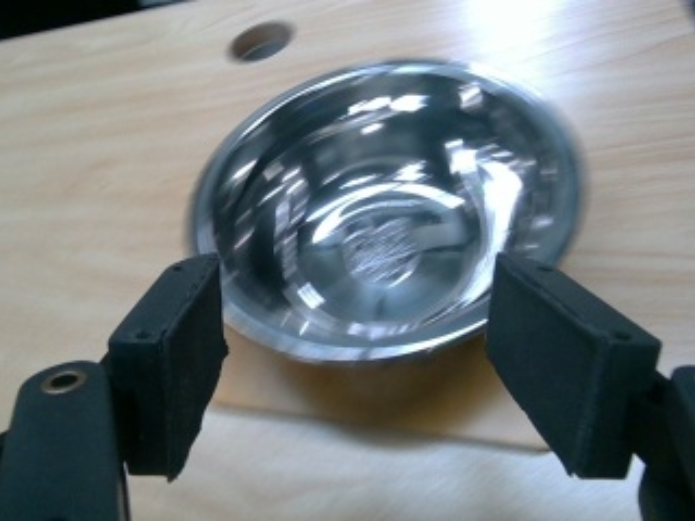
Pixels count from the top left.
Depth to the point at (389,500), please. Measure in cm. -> Estimated at 15.6 cm.
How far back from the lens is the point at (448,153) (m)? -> It's roughly 0.200 m from the lens.
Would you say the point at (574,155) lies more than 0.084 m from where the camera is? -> yes
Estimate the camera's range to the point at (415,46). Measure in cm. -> Looks like 29.3 cm.
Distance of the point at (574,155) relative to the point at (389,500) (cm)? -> Around 13.1 cm.
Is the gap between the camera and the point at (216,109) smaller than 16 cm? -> no
